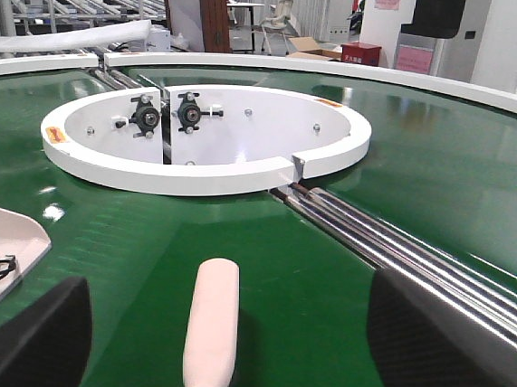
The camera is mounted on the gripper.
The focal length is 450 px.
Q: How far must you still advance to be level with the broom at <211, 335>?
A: 6.5 in.
